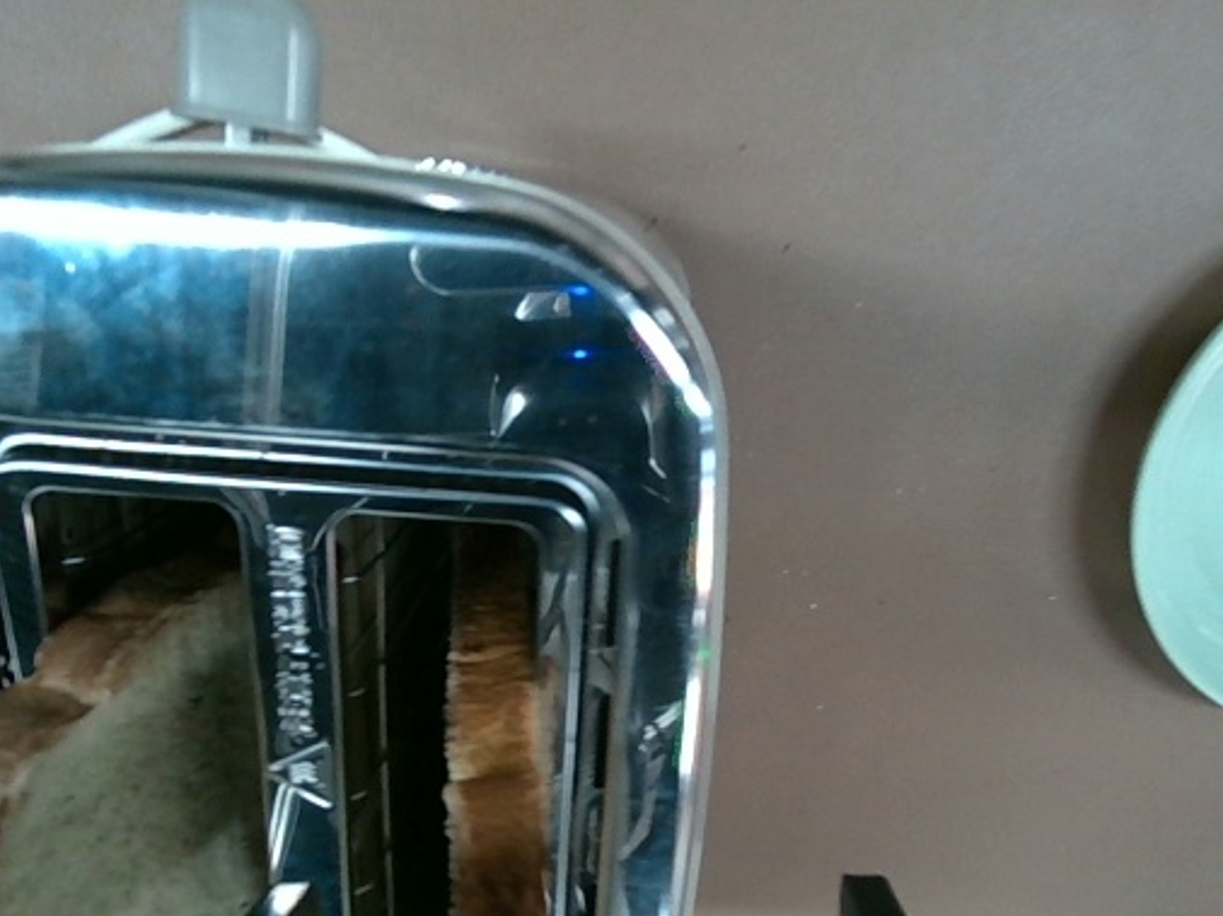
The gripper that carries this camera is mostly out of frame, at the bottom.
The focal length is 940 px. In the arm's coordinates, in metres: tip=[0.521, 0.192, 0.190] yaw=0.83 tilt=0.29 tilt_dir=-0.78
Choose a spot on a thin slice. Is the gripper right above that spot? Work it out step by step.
Thin slice: at (496, 835)
Spot straight below the gripper: (590, 838)
Error right in the picture ≈ -0.013 m
Error up in the picture ≈ 0.020 m
Picture right, in the arm's axes = (cos(yaw), sin(yaw)) = (cos(0.83), sin(0.83)) = (0.675, 0.738)
Picture up, in the arm's axes = (-sin(yaw), cos(yaw)) = (-0.738, 0.675)
Move = error right × picture right + error up × picture up = -0.013 × (0.675, 0.738) + 0.020 × (-0.738, 0.675) = (-0.024, 0.004) m
Goal = tip + move = (0.521, 0.192) + (-0.024, 0.004) = (0.497, 0.196) m
Length of the move = √((-0.024)² + 0.004²) = 0.024 m
Lined up (within 0.02 m)? 0.024 ≥ 0.02, so no
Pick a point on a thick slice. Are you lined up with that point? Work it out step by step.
Thick slice: at (83, 808)
Spot straight below the gripper: (590, 838)
Error right in the picture ≈ -0.081 m
Error up in the picture ≈ 0.025 m
Picture right, in the arm's axes = (cos(yaw), sin(yaw)) = (cos(0.83), sin(0.83)) = (0.675, 0.738)
Picture up, in the arm's axes = (-sin(yaw), cos(yaw)) = (-0.738, 0.675)
Move = error right × picture right + error up × picture up = -0.081 × (0.675, 0.738) + 0.025 × (-0.738, 0.675) = (-0.073, -0.043) m
Goal = tip + move = (0.521, 0.192) + (-0.073, -0.043) = (0.448, 0.149) m
Length of the move = √((-0.073)² + (-0.043)²) = 0.085 m
Lined up (within 0.02 m)? 0.085 ≥ 0.02, so no
